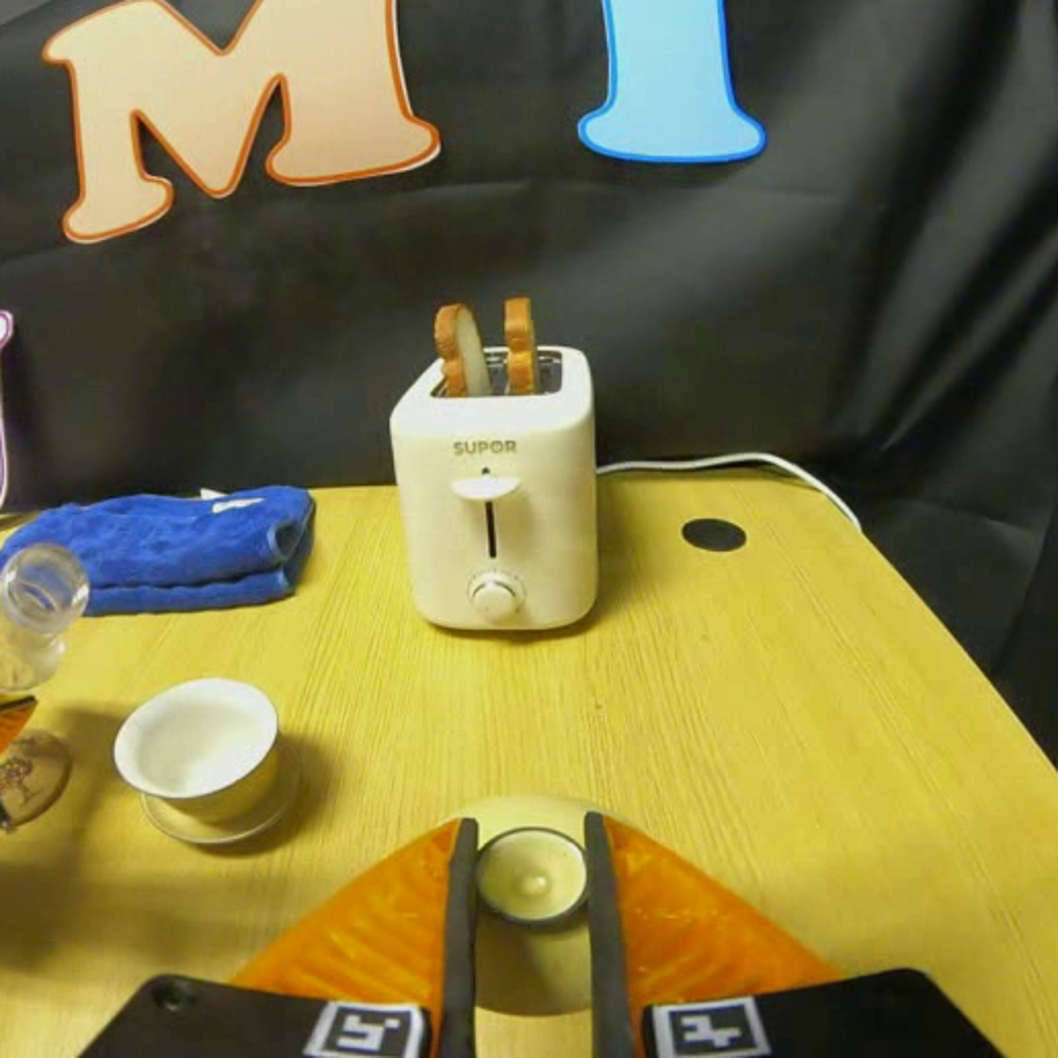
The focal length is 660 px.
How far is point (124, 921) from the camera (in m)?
0.223
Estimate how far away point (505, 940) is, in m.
0.113
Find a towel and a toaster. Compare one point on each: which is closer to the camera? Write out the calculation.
Towel: at (171, 550), depth ≈ 49.9 cm
Toaster: at (491, 448), depth ≈ 36.7 cm
Compare the depths: 36.7 < 49.9
Closer to the camera: toaster
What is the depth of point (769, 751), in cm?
32.5
